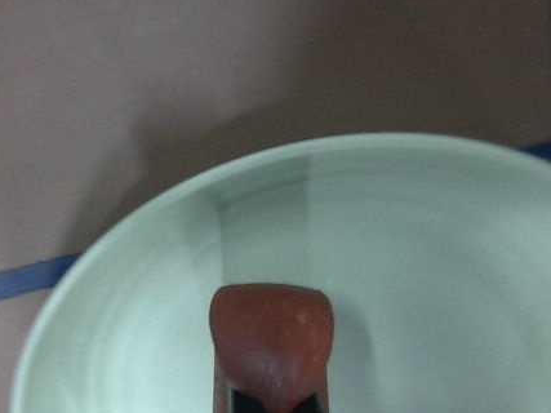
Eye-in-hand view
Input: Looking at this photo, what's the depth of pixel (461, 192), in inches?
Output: 6.3 inches
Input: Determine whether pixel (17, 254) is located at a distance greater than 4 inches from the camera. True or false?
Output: True
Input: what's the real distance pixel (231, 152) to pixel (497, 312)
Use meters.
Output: 0.091 meters
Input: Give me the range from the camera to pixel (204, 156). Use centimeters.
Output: 17.5 centimeters
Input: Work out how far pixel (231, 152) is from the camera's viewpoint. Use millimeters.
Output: 175 millimeters
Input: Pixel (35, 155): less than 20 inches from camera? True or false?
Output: True
